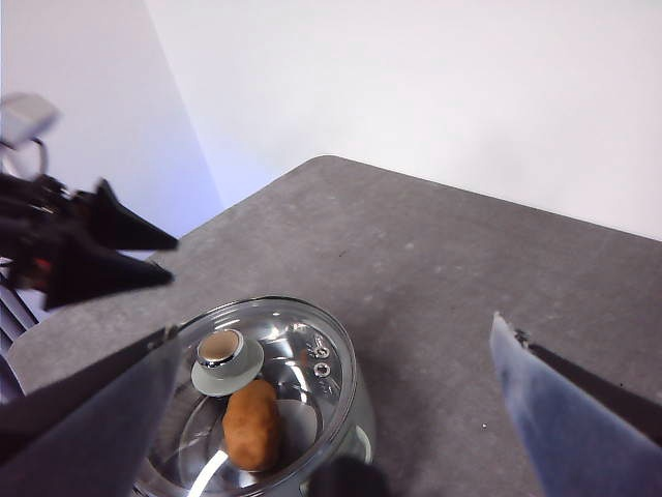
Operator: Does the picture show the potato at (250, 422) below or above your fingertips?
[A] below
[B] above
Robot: A
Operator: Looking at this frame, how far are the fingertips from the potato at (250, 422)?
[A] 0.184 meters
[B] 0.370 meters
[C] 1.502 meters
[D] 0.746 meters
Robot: B
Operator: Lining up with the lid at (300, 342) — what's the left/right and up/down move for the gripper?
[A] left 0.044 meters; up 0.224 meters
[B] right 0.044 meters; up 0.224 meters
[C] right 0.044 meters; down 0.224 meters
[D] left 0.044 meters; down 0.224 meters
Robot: D
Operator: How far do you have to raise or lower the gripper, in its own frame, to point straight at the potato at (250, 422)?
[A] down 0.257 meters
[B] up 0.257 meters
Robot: A
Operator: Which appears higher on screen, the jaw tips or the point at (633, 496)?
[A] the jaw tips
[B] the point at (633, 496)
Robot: A
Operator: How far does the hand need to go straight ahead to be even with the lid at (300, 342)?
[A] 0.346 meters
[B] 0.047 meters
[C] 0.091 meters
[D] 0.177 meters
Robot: A
